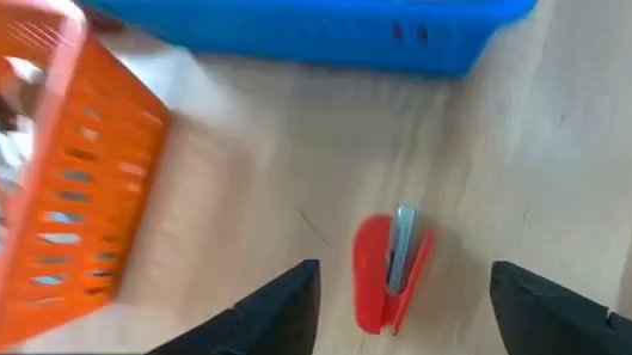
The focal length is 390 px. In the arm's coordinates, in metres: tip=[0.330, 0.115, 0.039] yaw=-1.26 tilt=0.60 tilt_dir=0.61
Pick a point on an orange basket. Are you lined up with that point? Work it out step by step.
Orange basket: at (74, 209)
Spot straight below the gripper: (418, 290)
Offset right in the image ≈ -0.110 m
Offset up in the image ≈ 0.026 m
Image right, in the arm's axes = (cos(yaw), sin(yaw)) = (cos(-1.26), sin(-1.26)) = (0.306, -0.952)
Image up, in the arm's axes = (-sin(yaw), cos(yaw)) = (0.952, 0.306)
Move = offset right × image right + offset up × image up = -0.110 × (0.306, -0.952) + 0.026 × (0.952, 0.306) = (-0.009, 0.113) m
Goal = tip + move = (0.330, 0.115) + (-0.009, 0.113) = (0.321, 0.228) m
Distance to move = √((-0.009)² + 0.113²) = 0.113 m
Lined up (within 0.02 m)? 0.113 ≥ 0.02, so no
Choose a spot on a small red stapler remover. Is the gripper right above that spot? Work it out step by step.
Small red stapler remover: at (390, 255)
Spot straight below the gripper: (418, 290)
Offset right in the image ≈ -0.011 m
Offset up in the image ≈ 0.013 m
Image right, in the arm's axes = (cos(yaw), sin(yaw)) = (cos(-1.26), sin(-1.26)) = (0.306, -0.952)
Image up, in the arm's axes = (-sin(yaw), cos(yaw)) = (0.952, 0.306)
Move = offset right × image right + offset up × image up = -0.011 × (0.306, -0.952) + 0.013 × (0.952, 0.306) = (0.009, 0.014) m
Goal = tip + move = (0.330, 0.115) + (0.009, 0.014) = (0.339, 0.129) m
Distance to move = √(0.009² + 0.014²) = 0.017 m
Lined up (within 0.02 m)? 0.017 < 0.02, so yes
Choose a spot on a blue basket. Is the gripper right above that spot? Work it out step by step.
Blue basket: at (419, 36)
Spot straight below the gripper: (418, 290)
Offset right in the image ≈ 0.006 m
Offset up in the image ≈ 0.067 m
Image right, in the arm's axes = (cos(yaw), sin(yaw)) = (cos(-1.26), sin(-1.26)) = (0.306, -0.952)
Image up, in the arm's axes = (-sin(yaw), cos(yaw)) = (0.952, 0.306)
Move = offset right × image right + offset up × image up = 0.006 × (0.306, -0.952) + 0.067 × (0.952, 0.306) = (0.066, 0.015) m
Goal = tip + move = (0.330, 0.115) + (0.066, 0.015) = (0.396, 0.130) m
Distance to move = √(0.066² + 0.015²) = 0.068 m
Lined up (within 0.02 m)? 0.068 ≥ 0.02, so no
